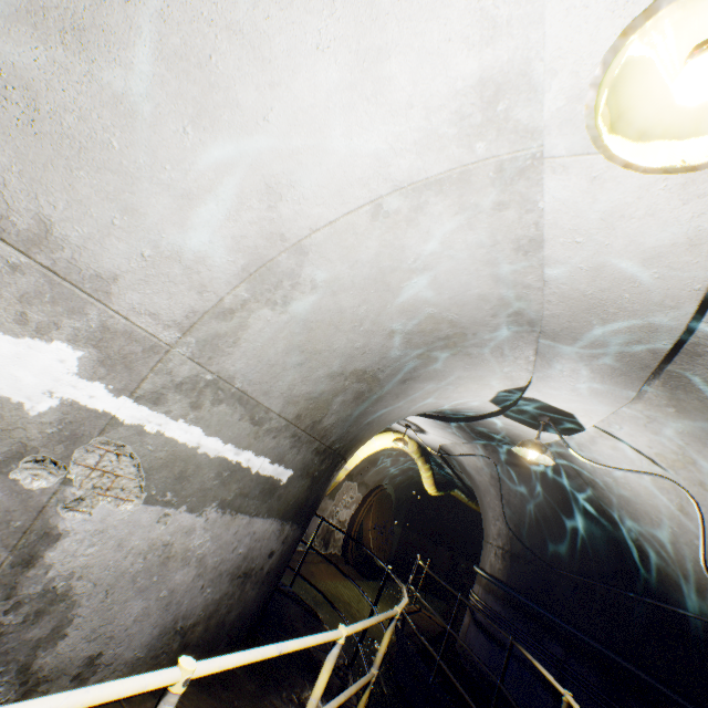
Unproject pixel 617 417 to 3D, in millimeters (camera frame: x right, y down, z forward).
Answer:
(2777, 670, 3727)

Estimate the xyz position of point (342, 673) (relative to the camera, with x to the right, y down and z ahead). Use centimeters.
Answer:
(-14, 391, 434)

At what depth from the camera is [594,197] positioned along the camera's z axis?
5.78ft

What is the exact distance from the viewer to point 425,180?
6.67 ft

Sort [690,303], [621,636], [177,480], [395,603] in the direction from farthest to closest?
[395,603], [621,636], [177,480], [690,303]

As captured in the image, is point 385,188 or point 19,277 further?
point 385,188

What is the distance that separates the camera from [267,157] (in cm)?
184

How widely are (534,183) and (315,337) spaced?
181 centimetres

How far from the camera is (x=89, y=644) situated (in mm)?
2350

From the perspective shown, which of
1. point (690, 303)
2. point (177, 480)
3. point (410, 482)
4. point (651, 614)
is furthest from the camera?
point (410, 482)

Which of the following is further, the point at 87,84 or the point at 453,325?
the point at 453,325

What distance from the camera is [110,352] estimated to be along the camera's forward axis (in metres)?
2.00

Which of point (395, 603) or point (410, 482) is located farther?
point (410, 482)

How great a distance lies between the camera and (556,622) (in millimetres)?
5508

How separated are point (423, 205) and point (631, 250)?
116cm

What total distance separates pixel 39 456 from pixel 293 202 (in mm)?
1956

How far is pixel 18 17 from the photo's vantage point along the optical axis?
4.10 feet

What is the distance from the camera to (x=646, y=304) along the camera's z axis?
86.0 inches

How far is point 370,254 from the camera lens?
2455 mm

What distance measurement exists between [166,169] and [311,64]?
2.74 feet

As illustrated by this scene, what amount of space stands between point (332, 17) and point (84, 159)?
4.01 ft

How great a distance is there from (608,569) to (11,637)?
653 cm

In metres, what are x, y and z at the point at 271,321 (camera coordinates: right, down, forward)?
(-0.60, -0.24, 2.58)
